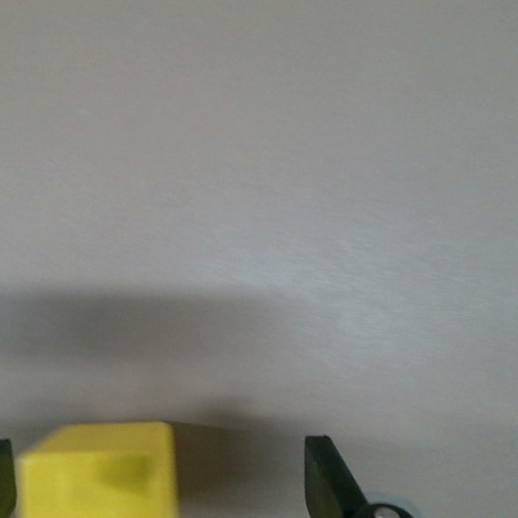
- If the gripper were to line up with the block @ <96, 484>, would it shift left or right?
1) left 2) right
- 1
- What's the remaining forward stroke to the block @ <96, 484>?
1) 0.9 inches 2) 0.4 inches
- 2
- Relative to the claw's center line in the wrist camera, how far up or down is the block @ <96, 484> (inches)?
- Down 0.7 inches.
